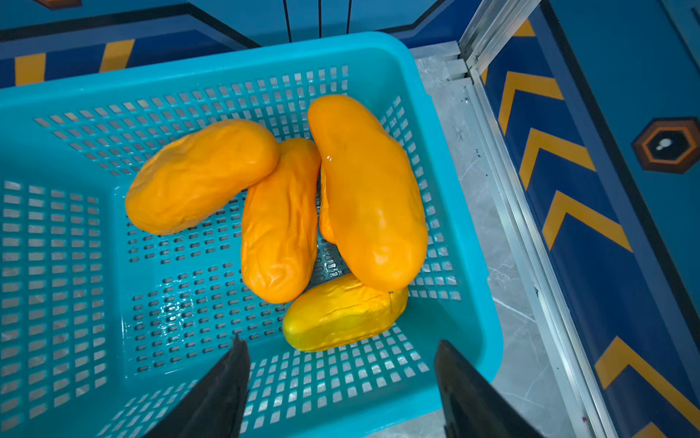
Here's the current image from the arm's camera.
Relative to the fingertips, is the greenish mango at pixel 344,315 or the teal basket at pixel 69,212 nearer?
The greenish mango
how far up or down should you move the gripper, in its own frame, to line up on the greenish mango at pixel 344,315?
Down by 7.6 cm
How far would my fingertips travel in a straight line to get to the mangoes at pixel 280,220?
Around 13.5 cm
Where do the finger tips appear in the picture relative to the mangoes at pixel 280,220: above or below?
Below
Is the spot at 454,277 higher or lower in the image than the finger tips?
Higher
